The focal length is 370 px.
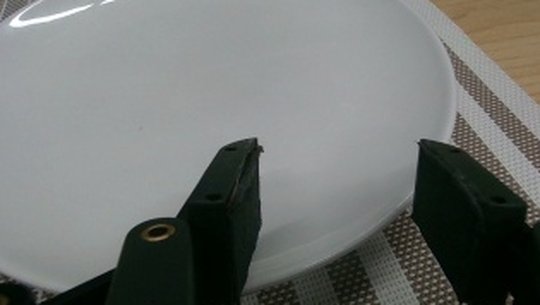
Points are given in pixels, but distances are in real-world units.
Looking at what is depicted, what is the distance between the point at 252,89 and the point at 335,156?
6.6cm

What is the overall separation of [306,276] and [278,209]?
3.1cm

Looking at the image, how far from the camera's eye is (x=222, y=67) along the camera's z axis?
0.226m

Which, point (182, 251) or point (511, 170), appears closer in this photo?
point (182, 251)

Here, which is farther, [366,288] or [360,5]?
[360,5]

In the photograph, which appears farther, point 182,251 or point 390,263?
point 390,263

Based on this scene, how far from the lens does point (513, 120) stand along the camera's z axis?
0.201 m

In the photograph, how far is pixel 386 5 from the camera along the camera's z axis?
0.739 feet

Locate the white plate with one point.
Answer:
(187,103)

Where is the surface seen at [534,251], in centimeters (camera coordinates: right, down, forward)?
(4.6, 1.7, 6.1)

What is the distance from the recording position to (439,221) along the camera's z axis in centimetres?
8.4

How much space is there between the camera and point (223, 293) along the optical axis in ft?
0.252

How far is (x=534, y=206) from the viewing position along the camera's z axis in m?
0.166

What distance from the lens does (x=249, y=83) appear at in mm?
220

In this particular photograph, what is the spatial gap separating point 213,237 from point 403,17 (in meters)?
0.194

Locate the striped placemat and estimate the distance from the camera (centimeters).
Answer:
(530,155), 18.5 centimeters

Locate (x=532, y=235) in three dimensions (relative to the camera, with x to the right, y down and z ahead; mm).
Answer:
(48, 15, 64)

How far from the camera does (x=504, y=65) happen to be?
0.233 meters

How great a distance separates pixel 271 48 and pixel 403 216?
136 mm
